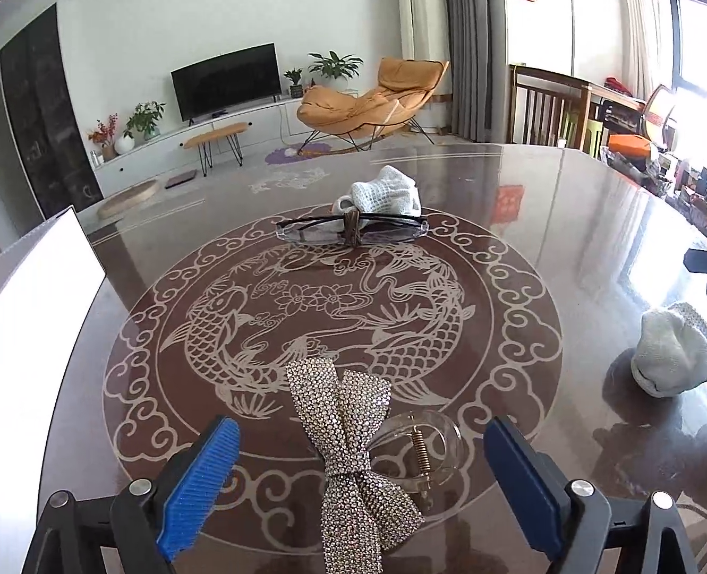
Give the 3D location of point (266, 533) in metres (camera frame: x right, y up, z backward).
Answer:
(-0.042, -0.113, -0.117)

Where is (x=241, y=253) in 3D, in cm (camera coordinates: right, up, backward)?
(-10.8, 3.5, -30.6)

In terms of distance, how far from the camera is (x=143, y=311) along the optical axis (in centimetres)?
25.5

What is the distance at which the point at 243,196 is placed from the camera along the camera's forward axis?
42.5 centimetres

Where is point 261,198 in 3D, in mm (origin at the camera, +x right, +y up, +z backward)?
(-120, 119, -410)

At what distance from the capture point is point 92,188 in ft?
7.19

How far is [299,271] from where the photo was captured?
0.889 ft

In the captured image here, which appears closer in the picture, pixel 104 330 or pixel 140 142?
pixel 104 330

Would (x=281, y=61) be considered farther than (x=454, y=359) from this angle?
Yes

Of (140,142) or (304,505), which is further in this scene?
(140,142)

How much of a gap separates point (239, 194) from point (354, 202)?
8.87 inches

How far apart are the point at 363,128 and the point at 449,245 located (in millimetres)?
1540

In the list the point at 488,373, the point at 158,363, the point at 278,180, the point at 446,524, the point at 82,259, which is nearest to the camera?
the point at 446,524

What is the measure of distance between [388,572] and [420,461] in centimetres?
5.8

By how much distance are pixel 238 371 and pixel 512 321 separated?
18.8 cm

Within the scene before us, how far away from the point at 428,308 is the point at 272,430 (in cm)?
13.1

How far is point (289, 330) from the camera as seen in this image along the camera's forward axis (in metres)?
0.22

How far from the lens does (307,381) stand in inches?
4.69

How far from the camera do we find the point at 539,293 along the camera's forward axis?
228 mm

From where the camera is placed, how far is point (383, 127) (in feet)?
5.35

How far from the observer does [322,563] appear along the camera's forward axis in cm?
10.5

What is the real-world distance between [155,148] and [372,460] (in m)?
2.94

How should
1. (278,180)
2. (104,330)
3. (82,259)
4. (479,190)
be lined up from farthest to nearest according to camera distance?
(278,180) → (479,190) → (82,259) → (104,330)
